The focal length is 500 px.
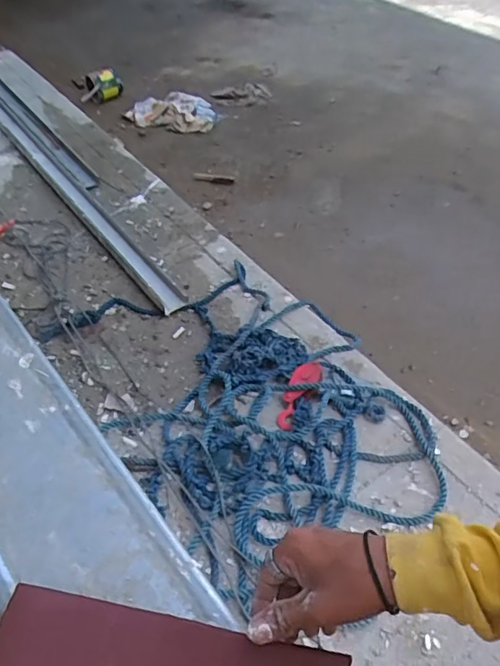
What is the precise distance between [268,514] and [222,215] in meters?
1.677

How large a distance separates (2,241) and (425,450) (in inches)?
73.92

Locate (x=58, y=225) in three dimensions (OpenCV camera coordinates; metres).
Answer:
(-0.854, -0.479, 2.208)

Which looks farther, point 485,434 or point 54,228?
point 54,228

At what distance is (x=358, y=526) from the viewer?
4.153 ft

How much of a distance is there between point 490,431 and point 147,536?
149.7cm

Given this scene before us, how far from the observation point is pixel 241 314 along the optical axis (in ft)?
5.811

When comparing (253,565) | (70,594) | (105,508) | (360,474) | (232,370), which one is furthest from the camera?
(232,370)

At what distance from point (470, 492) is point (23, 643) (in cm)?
121.5

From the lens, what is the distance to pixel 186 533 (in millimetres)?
1232

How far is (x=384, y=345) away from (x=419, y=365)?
0.146 m

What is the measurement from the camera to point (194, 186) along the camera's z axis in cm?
268.8

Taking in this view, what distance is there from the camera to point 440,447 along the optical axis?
4.580 feet

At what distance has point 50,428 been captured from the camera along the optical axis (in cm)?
52.2

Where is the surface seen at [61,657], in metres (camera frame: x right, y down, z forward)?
(-0.139, 0.239, 0.369)

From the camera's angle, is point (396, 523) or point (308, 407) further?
point (308, 407)

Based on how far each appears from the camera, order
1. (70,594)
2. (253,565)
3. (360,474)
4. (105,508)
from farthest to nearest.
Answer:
(360,474) → (253,565) → (105,508) → (70,594)

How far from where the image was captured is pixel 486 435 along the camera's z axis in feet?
5.363

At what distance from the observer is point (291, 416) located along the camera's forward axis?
147.3 centimetres

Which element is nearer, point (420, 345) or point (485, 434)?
point (485, 434)

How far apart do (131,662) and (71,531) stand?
0.419 ft

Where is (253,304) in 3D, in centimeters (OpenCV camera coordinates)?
(1.2, -10.5, 180.4)

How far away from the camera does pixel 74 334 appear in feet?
5.584
